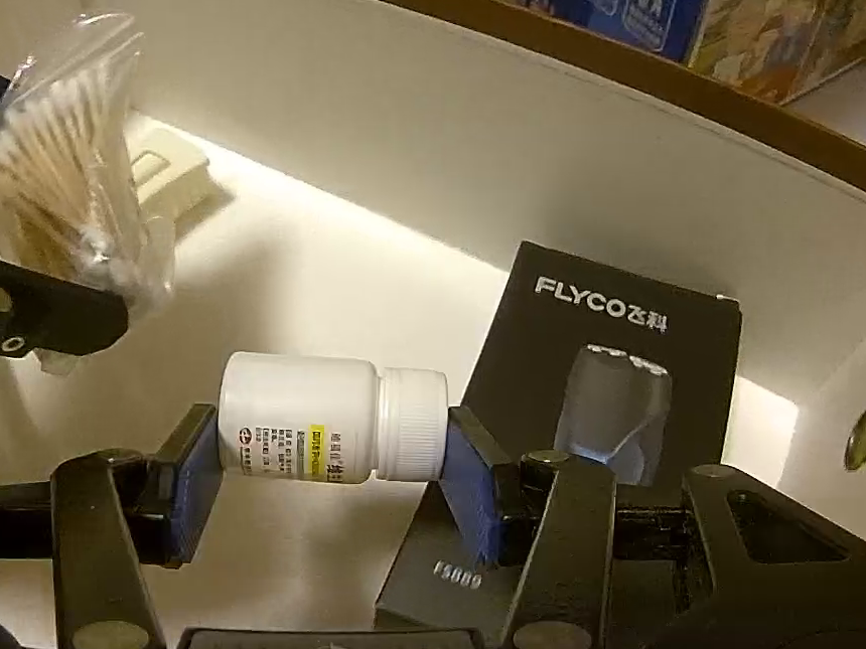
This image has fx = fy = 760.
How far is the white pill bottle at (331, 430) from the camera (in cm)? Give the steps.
Physical size: about 2.2 cm
Edges: (328, 481), (336, 358)
Size in pixels = sqrt((336 - 328)^2 + (481 - 358)^2) = 123 px
Distance = focal length * physical size / size in pixels = 760 * 2.2 / 123 = 13.6 cm
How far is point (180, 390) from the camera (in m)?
0.262
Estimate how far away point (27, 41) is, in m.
0.291
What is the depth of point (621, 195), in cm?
22.2
